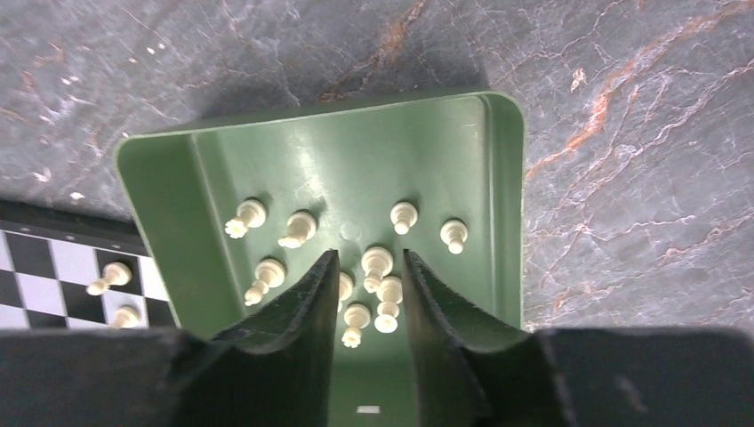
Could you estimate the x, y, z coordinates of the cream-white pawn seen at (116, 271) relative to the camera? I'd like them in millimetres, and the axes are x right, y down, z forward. -169, 38, 248
